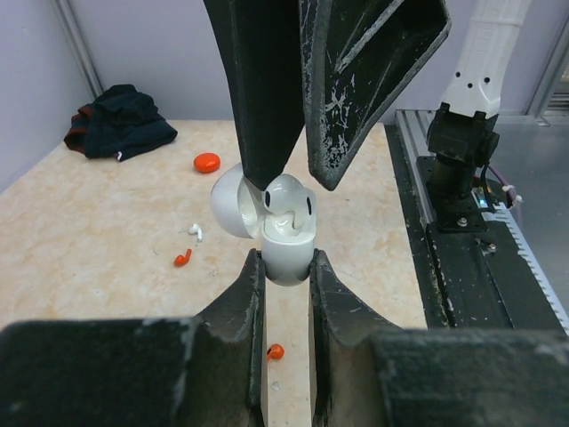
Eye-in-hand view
State how much farther from the camera the spot at (345, 177) is than the spot at (161, 238). No need to be exact. Write numbers in words.
Ten centimetres
Determine the distance from the spot at (161, 238) to the spot at (345, 177). No need to be exact. Write numbers in words.
Thirty-two centimetres
How much distance separates the camera from the spot at (355, 251)? No need to be exact. Write numbers in words.
Forty-eight centimetres
How far does the spot at (446, 157) lie from the point of view of this shot? No need to be exact. Write numbers in words.
Fifty-one centimetres
